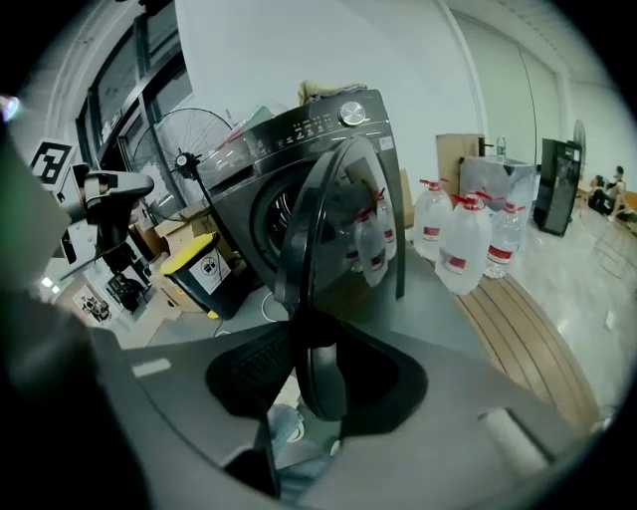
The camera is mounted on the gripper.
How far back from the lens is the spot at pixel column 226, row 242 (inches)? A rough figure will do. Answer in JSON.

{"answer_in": 60}

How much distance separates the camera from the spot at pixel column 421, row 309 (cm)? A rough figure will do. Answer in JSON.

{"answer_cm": 61}

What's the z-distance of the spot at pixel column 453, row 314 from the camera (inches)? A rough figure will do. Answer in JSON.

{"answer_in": 20}

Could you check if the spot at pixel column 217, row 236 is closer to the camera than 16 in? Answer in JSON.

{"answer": false}

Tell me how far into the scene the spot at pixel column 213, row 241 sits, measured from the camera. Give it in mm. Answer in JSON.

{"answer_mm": 845}

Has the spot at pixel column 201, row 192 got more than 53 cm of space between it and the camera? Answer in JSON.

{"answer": true}

